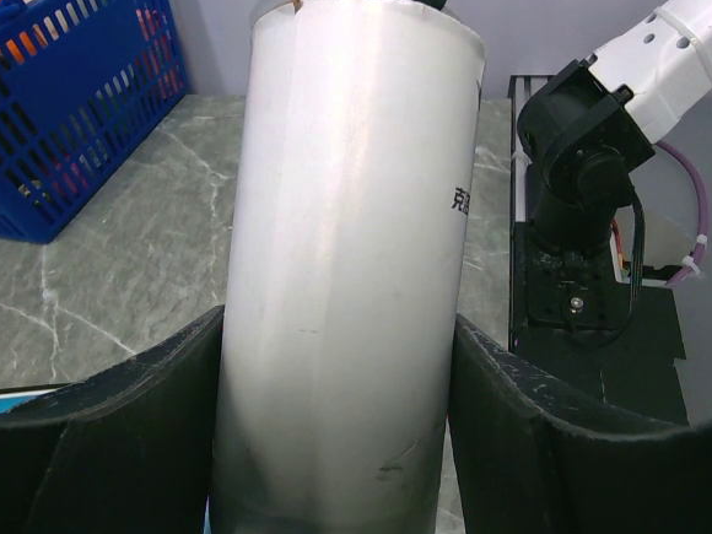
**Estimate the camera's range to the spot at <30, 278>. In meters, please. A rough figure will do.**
0.49 meters

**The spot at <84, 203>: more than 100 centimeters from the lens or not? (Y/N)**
N

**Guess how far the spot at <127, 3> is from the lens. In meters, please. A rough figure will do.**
0.55 meters

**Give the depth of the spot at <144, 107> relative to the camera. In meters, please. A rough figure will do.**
0.62 meters

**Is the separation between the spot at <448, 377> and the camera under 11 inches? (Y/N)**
Y

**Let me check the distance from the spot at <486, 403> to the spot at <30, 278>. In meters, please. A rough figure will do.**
0.53 meters

